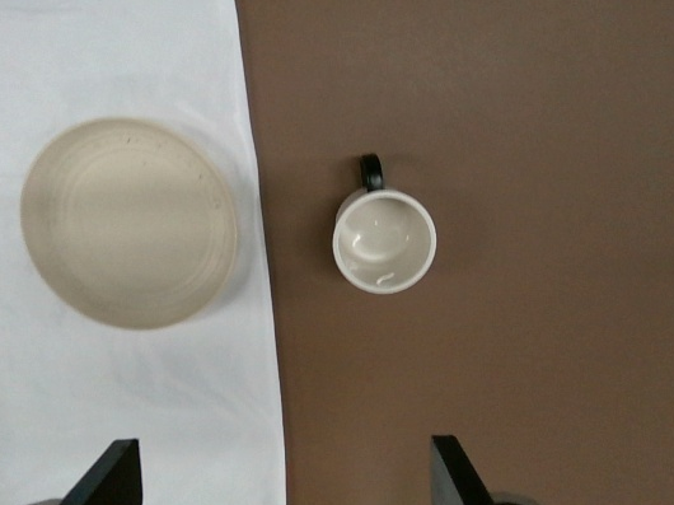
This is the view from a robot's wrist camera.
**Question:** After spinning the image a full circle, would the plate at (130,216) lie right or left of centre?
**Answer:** Left.

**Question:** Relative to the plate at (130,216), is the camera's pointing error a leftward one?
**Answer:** No.

